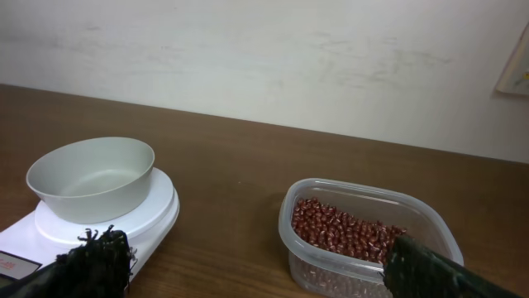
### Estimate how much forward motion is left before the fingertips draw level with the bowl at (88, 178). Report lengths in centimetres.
Around 21.4 cm forward.

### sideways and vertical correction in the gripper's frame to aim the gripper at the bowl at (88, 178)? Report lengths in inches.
The in-plane displacement from the gripper axis to the bowl at (88, 178) amounts to 8.6 in to the left and 4.0 in down.

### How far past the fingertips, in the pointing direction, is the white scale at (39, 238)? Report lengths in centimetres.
13.5 cm from the fingertips.

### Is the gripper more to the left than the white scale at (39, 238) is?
No.

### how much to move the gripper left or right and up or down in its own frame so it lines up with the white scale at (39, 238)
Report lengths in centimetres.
Move the gripper 22.9 cm to the left and 12.5 cm down.

